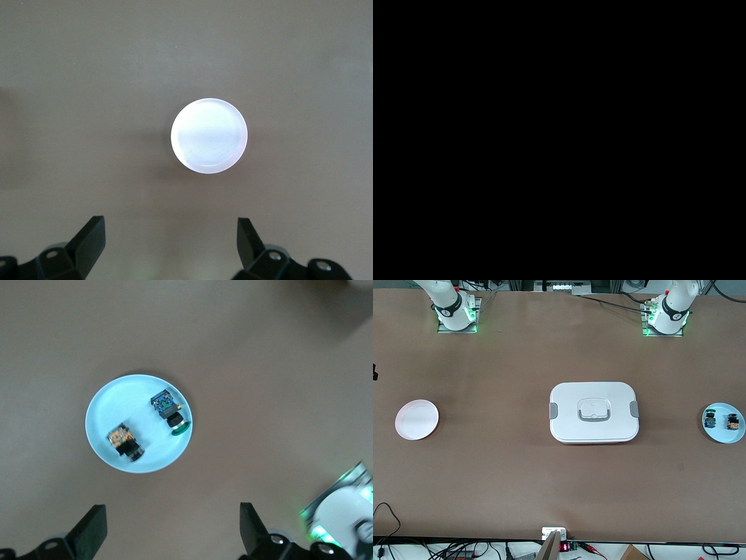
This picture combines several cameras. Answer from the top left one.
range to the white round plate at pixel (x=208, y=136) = 56.0 cm.
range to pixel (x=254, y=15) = 50.9 cm.
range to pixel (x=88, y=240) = 12.4 cm.
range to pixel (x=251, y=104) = 54.8 cm.
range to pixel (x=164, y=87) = 53.7 cm.
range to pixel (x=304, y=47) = 52.4 cm.
